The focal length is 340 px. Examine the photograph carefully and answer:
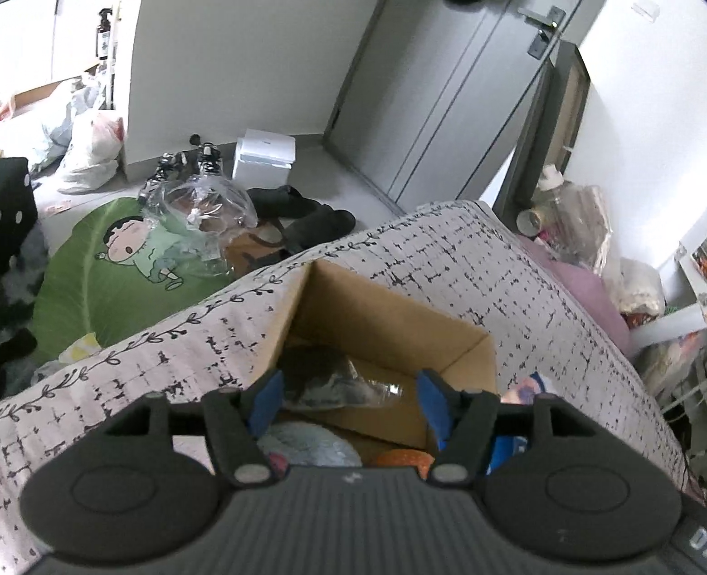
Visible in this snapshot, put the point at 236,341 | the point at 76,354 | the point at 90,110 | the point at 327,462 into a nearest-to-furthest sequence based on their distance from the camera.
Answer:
the point at 327,462, the point at 236,341, the point at 76,354, the point at 90,110

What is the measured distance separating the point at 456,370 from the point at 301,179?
115.4 cm

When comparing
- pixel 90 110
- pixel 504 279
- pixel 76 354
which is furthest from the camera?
pixel 90 110

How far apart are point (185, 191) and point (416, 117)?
0.844m

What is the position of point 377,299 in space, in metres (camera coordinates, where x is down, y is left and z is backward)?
(0.008, -0.017, -0.242)

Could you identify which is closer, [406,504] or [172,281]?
[406,504]

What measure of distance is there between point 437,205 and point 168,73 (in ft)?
2.928

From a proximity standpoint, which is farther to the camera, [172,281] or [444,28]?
[444,28]

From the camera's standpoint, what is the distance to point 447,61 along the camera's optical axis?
95.6cm

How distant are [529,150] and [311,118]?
1020mm

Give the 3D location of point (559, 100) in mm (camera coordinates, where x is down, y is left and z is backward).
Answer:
(-383, -420, -518)

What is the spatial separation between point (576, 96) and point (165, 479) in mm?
1110

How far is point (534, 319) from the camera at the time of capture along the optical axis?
0.431 metres

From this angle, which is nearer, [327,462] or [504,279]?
[327,462]

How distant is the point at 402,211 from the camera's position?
131.7cm

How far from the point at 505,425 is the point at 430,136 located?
122.1 cm

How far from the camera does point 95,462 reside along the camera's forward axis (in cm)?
4.9

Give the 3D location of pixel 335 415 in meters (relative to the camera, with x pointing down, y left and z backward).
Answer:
(0.100, 0.014, -0.252)

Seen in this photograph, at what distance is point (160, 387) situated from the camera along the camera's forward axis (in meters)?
0.215

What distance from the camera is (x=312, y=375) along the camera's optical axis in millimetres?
225

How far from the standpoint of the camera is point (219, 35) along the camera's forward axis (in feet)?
2.510

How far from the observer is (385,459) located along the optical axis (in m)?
0.226

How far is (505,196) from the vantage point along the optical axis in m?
0.637
